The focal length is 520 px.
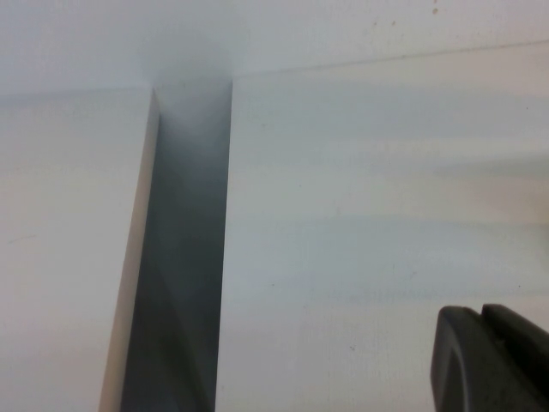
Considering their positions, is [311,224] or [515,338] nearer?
[515,338]

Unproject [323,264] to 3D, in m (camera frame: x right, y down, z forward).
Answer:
(0.036, 0.036, 0.354)

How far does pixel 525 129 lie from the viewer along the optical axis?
45.7 centimetres

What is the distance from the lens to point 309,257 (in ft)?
1.186

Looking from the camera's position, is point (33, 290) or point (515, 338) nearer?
point (515, 338)

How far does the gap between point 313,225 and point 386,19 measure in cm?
30.6

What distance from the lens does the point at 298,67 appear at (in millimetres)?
609

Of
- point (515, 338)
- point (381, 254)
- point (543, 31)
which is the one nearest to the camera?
point (515, 338)

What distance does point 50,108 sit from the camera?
60.5 cm

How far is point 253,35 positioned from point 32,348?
40.6 centimetres

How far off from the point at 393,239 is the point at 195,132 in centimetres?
37.6

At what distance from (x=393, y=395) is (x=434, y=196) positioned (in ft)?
0.575

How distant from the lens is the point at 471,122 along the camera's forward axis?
47.6 cm

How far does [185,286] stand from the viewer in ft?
2.787

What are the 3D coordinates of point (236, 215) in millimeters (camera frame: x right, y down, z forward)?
(-28, 2, 407)

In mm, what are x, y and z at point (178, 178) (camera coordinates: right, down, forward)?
(-129, -48, 716)

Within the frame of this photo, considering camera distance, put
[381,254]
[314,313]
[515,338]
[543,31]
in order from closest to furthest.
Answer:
[515,338], [314,313], [381,254], [543,31]

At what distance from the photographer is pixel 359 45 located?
0.593 m

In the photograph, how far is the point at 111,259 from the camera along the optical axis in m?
0.390

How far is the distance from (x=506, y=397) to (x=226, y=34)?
1.859 feet

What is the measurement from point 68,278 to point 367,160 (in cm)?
25.7

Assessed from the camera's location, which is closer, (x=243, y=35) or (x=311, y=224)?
(x=311, y=224)

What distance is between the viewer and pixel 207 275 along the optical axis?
0.834m
